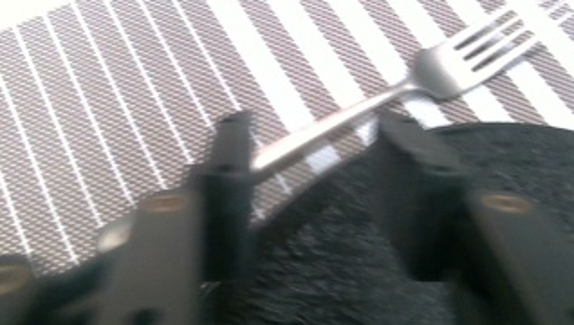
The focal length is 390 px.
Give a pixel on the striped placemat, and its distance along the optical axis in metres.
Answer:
(40, 107), 0.145 metres

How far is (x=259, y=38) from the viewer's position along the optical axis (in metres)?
0.158

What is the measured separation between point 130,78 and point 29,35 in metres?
0.046

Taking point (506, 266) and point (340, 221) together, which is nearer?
point (506, 266)

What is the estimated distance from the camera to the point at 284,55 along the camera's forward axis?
0.155m

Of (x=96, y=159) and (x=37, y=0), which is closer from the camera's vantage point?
(x=96, y=159)

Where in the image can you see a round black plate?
(538, 199)

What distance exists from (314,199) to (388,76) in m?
0.067

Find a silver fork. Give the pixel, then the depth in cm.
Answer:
(448, 60), 15.6 cm

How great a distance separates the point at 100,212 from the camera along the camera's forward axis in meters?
0.132

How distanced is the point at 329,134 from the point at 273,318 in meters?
0.068

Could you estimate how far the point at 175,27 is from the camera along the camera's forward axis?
6.22 inches

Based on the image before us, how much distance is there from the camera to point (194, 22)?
159 mm

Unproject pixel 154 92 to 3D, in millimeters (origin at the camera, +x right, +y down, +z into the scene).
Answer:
(-50, -26, 148)

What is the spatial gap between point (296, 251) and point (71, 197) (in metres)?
0.081

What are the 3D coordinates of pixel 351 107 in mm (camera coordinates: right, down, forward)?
(24, -21, 148)

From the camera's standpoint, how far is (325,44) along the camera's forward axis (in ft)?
0.517

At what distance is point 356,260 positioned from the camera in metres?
0.115

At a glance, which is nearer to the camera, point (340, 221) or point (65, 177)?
point (340, 221)

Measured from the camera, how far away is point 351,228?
11.6 centimetres
